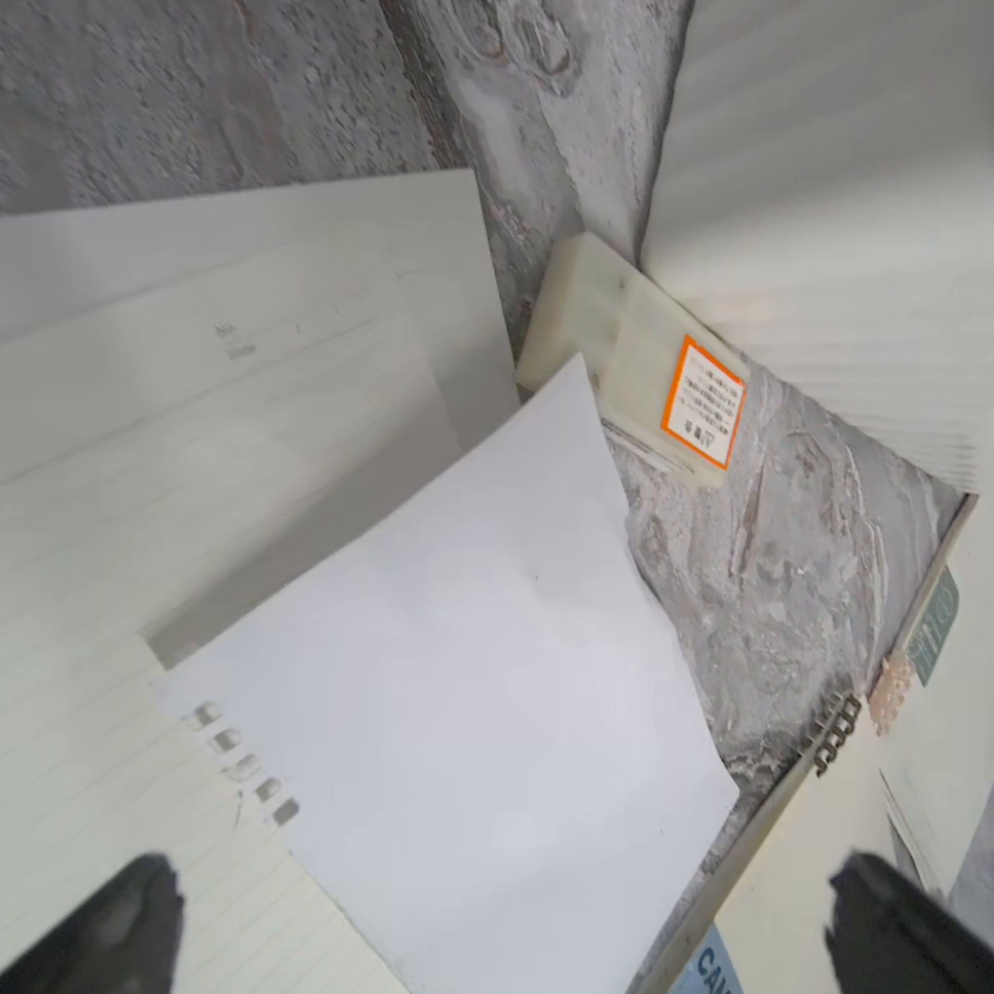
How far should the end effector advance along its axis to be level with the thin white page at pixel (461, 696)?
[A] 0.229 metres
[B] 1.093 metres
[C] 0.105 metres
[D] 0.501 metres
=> [C]
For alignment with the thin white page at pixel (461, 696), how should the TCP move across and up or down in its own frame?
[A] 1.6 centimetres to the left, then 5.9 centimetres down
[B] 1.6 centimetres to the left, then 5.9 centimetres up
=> [A]
